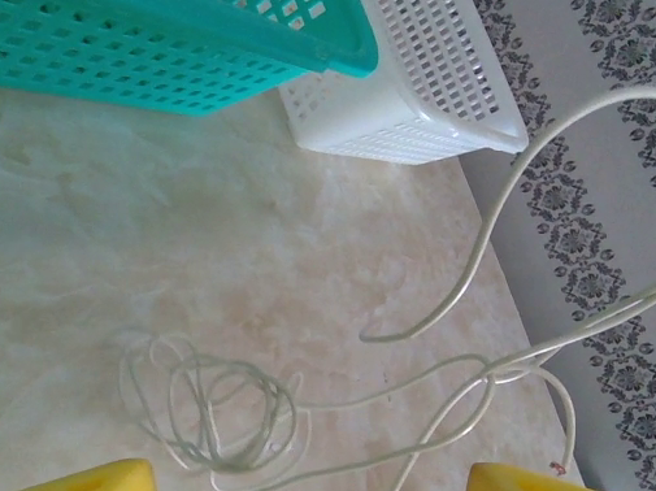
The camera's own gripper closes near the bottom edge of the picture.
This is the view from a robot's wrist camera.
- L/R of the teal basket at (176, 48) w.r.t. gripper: left
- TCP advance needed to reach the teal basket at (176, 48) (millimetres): 163
